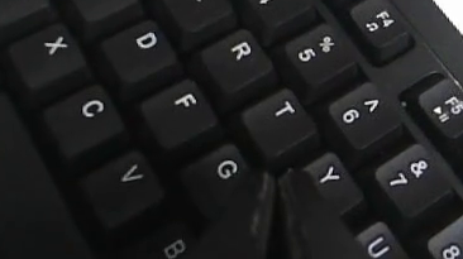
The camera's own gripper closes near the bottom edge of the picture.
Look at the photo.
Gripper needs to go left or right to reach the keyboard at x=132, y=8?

Left

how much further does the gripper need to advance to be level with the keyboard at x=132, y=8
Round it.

5 cm

